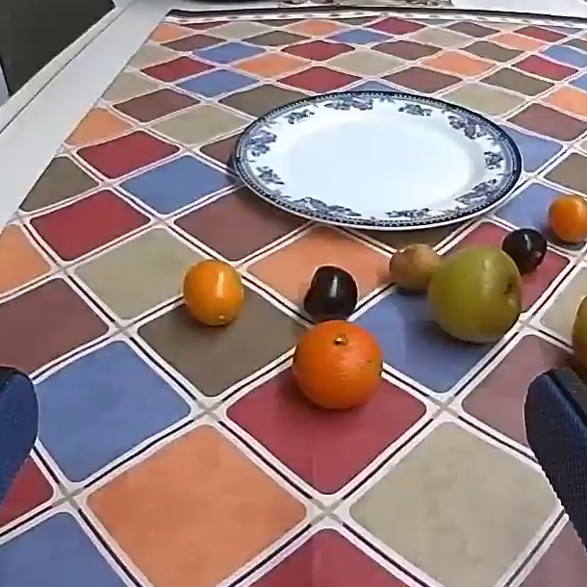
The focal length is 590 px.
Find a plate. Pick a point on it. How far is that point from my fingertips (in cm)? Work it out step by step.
Where the fingertips would meet: at (280, 359), depth ≈ 13.1 cm
Plate: at (354, 156), depth ≈ 45.3 cm
Forward = object depth - fingertip depth = 45.3 - 13.1 = 32.2 cm
Right of the fingertips ≈ 5.7 cm
Down from the fingertips ≈ -7.2 cm
Straight-line distance = √(forward² + right² + down²) = √(32.2² + 5.7² + (-7.2)²) = 33.5 cm
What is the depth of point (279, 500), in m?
0.217
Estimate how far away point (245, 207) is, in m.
0.404
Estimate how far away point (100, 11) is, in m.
1.102
